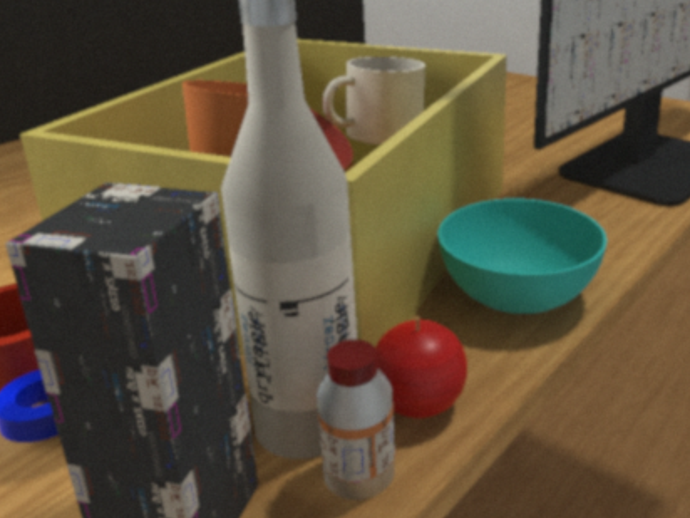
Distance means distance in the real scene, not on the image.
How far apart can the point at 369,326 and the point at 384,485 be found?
12.5 cm

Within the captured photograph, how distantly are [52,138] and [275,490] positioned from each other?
12.98 inches

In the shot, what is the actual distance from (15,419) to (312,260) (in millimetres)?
252

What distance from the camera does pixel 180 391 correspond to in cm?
37.9

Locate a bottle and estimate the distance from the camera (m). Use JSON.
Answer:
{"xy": [285, 233], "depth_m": 0.423}

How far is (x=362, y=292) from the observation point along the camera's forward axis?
1.746ft

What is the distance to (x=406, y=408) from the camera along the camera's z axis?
0.503 metres

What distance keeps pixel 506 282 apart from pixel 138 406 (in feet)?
1.025

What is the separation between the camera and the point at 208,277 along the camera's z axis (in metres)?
0.391

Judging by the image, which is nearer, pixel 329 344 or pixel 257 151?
pixel 257 151

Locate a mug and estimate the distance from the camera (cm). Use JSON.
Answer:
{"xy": [377, 98], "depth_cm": 76.5}

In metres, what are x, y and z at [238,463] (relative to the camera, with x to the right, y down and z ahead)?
(-0.062, 0.121, 0.454)

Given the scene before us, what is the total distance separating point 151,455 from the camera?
0.388 m

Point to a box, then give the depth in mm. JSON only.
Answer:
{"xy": [143, 372], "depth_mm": 361}

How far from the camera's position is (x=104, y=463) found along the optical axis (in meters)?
0.403

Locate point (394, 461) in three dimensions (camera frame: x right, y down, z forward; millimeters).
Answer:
(34, 132, 483)

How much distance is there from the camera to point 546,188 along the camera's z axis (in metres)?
0.870

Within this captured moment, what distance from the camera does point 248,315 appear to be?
464 mm

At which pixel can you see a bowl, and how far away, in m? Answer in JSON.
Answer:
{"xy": [521, 250], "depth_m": 0.699}
